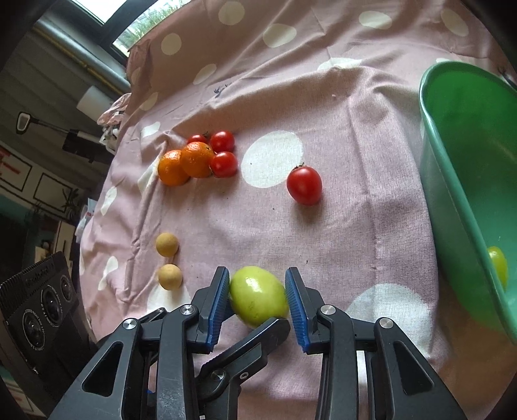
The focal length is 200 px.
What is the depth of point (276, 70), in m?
0.230
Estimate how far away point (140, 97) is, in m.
0.426
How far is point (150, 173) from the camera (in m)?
0.237
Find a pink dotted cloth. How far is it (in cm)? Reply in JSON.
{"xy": [316, 83], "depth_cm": 16.7}
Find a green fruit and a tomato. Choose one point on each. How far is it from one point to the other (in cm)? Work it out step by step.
Green fruit: at (257, 295), depth ≈ 10.1 cm
Tomato: at (304, 181), depth ≈ 14.1 cm
Gap in the image plane ≈ 7.7 cm
Depth gap = 14.1 − 10.1 = 4.0 cm
Distance = √(gap in the image plane² + depth gap²) = √(7.7² + 4.0²) = 8.7 cm
